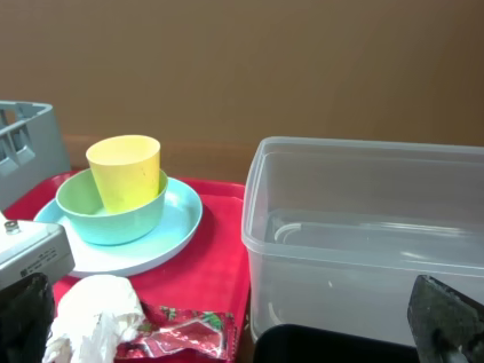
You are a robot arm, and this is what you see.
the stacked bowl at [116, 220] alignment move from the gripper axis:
11.2 cm to the left and 13.4 cm down
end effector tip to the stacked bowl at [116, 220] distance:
28.6 cm
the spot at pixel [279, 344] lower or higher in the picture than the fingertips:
lower
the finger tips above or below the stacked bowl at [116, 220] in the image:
below
